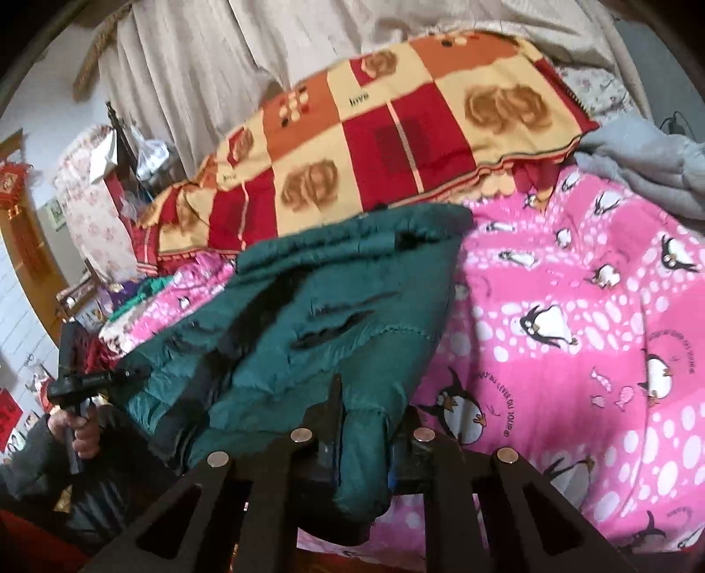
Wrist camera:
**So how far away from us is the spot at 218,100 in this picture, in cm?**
Close to 88.0 centimeters.

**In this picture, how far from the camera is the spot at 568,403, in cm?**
13.4 centimeters, roughly.

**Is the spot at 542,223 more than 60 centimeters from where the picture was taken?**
nope

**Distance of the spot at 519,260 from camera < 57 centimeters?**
yep

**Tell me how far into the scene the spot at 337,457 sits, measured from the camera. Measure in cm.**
It's 7.4 centimeters away.

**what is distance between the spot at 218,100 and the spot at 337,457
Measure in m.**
Looks like 1.479 meters.

